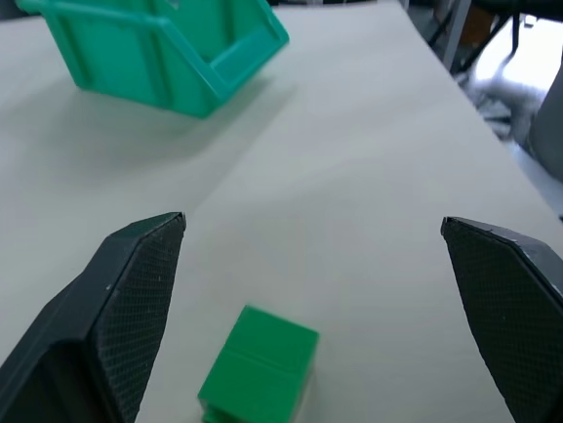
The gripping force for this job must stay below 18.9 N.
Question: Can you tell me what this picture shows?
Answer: Two dark gripper fingers are spread apart over a pale tabletop, with a small green block near them and a green plastic bin farther back.

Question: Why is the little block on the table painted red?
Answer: The block isn't red; it's green.

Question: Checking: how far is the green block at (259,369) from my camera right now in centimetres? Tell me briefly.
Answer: The green block at (259,369) sits about 13.1 centimetres away.

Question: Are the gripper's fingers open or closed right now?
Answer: Open, spread apart

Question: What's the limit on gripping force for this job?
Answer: The gripping force must stay below 18.9 N.

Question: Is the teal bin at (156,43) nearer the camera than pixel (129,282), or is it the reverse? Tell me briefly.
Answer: Pixel (129,282) sits closer.

